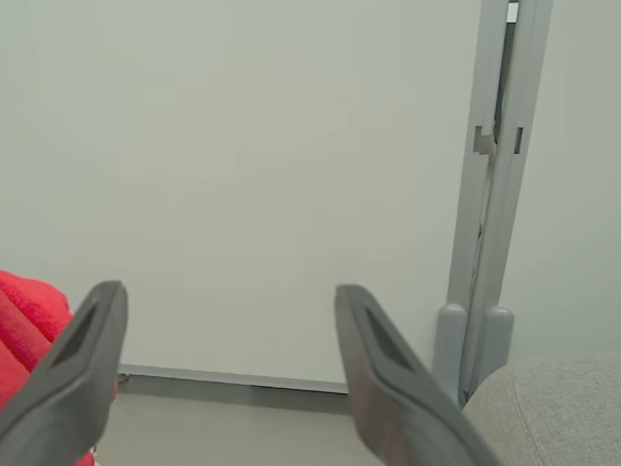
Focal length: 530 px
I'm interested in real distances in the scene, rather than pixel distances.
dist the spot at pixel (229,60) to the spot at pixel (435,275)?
It comes to 17.0 inches.
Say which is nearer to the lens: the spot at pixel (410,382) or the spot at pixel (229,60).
Looks like the spot at pixel (410,382).
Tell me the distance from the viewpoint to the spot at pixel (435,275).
Approximately 32.2 inches.
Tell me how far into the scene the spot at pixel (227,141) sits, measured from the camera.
Roughly 30.3 inches.
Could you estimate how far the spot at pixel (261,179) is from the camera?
Roughly 30.9 inches.
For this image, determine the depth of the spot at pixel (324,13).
It's about 28.1 inches away.
